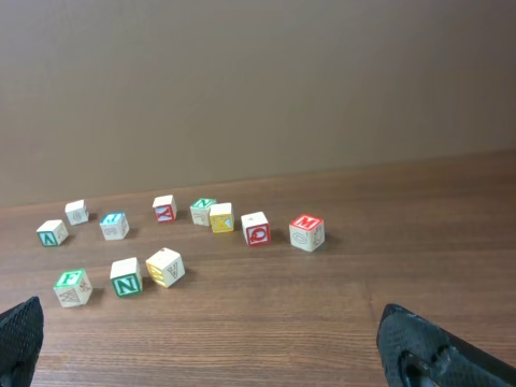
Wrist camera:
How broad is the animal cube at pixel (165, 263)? Somewhere near 43 millimetres.
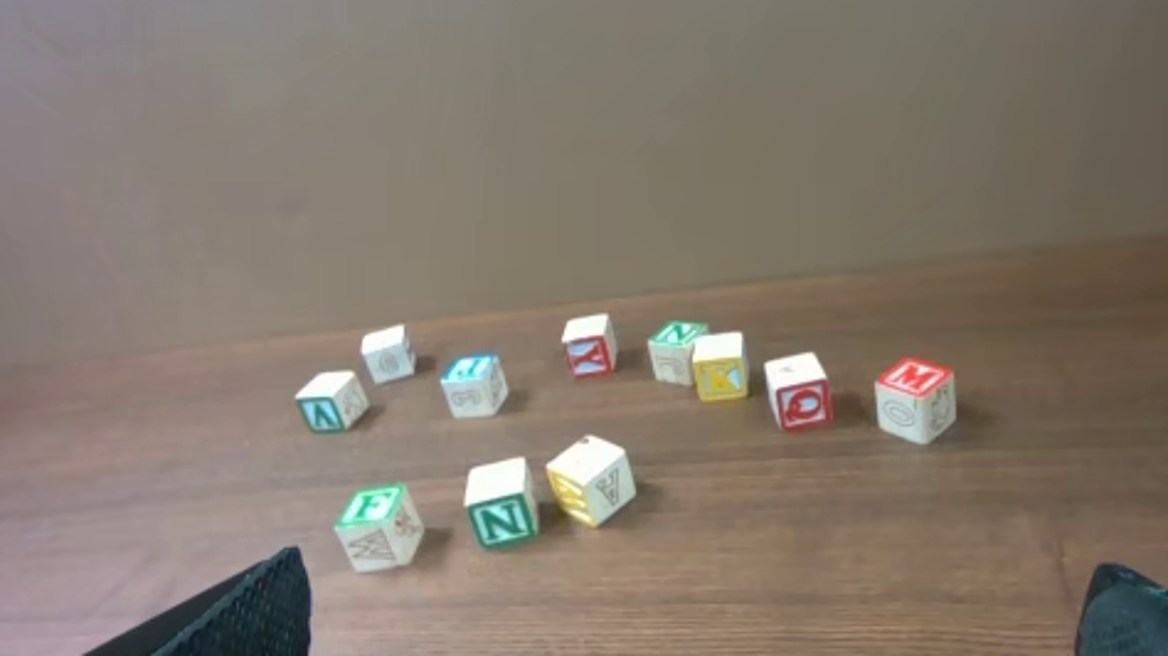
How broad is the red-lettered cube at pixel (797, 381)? Somewhere near 34 millimetres.
